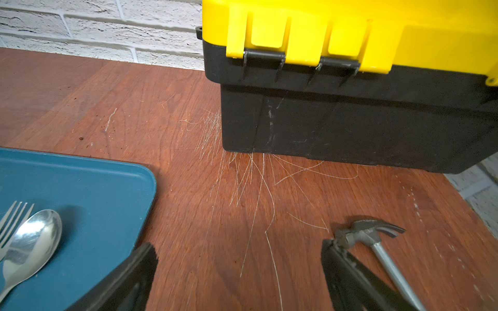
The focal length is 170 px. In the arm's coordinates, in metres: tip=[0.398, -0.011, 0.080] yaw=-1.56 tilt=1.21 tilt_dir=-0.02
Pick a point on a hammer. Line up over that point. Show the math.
Hammer: at (372, 234)
Going straight down, the gripper lands at: (237, 278)
Gap right in the picture ~ 0.123 m
Gap up in the picture ~ 0.033 m
Picture right, in the arm's axes = (cos(yaw), sin(yaw)) = (cos(-1.56), sin(-1.56)) = (0.011, -1.000)
Picture up, in the arm's axes = (-sin(yaw), cos(yaw)) = (1.000, 0.011)
Move = gap right * picture right + gap up * picture up = 0.123 * (0.011, -1.000) + 0.033 * (1.000, 0.011) = (0.034, -0.123) m
Goal = tip + move = (0.398, -0.011) + (0.034, -0.123) = (0.432, -0.134) m
Distance to move = sqrt(0.034**2 + (-0.123)**2) = 0.128 m
Lined up to begin with (within 0.02 m)? 0.128 >= 0.02, so no
